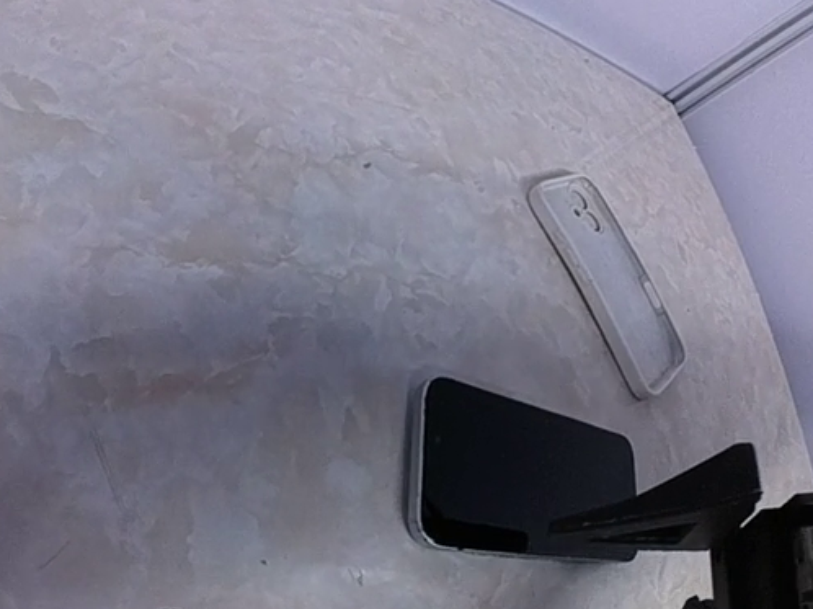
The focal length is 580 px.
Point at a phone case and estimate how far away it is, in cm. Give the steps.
Location: (624, 301)
Opposite edges: (556, 179), (668, 384)
Span in pixels = √((668 − 556)² + (384 − 179)²) = 234 px
Real span ≈ 15.5 cm
Distance = focal length × real span ÷ span in pixels = 580 × 15.5 ÷ 234 = 38.4 cm
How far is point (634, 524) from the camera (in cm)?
19.2
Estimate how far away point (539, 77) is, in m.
0.422
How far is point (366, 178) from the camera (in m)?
0.267
